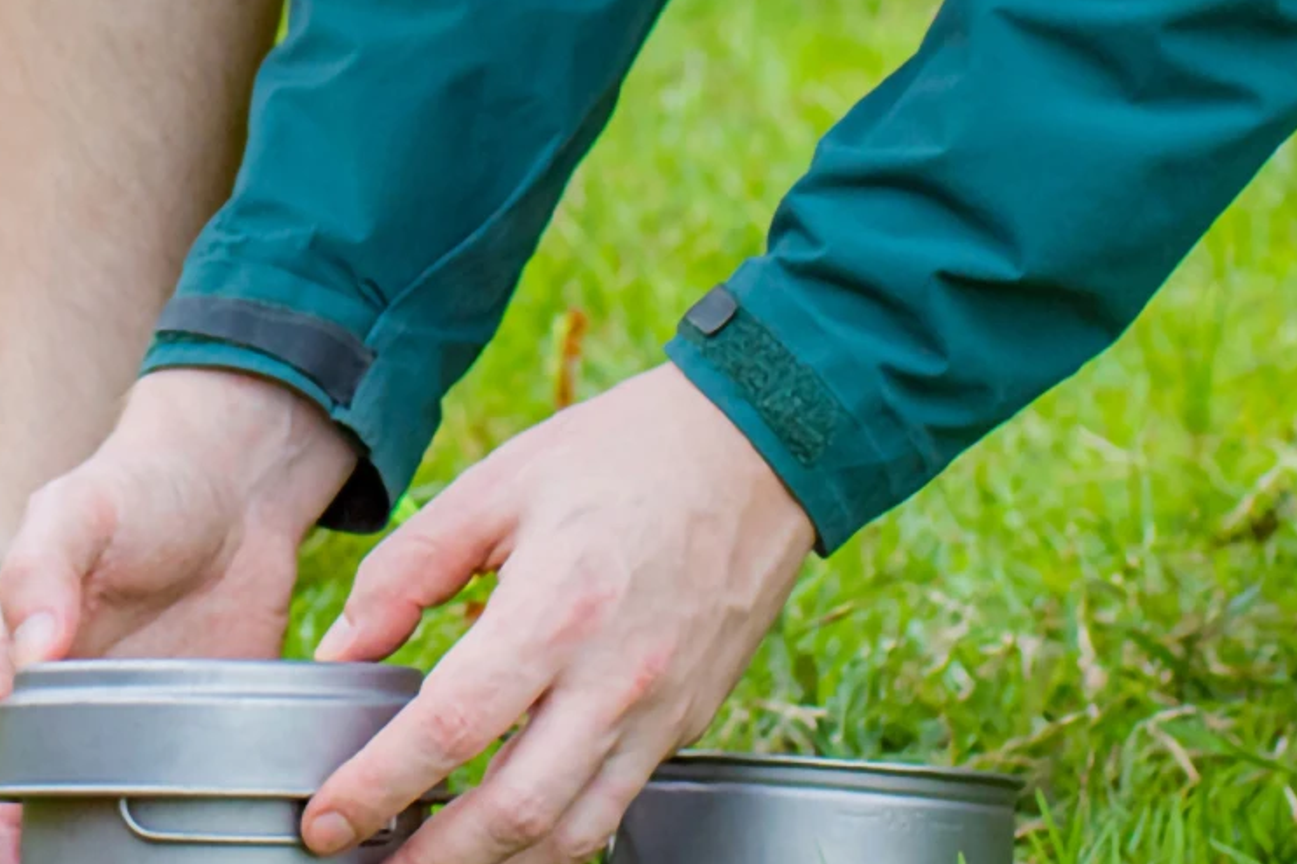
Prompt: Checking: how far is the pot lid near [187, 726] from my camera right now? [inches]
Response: 38.5

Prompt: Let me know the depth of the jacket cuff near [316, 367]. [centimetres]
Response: 114.7

